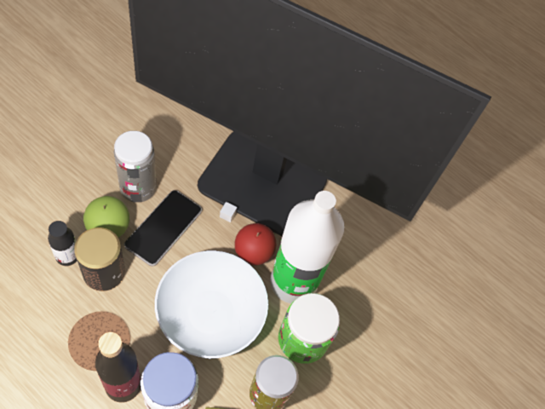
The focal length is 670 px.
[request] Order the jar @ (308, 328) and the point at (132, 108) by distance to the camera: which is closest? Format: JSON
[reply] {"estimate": "jar @ (308, 328)"}
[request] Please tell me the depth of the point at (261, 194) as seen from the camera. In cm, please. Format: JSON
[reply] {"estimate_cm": 130}
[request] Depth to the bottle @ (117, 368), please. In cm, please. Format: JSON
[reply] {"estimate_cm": 96}
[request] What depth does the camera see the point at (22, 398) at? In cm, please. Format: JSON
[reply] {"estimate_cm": 108}
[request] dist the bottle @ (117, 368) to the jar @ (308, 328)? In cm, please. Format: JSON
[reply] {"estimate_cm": 30}
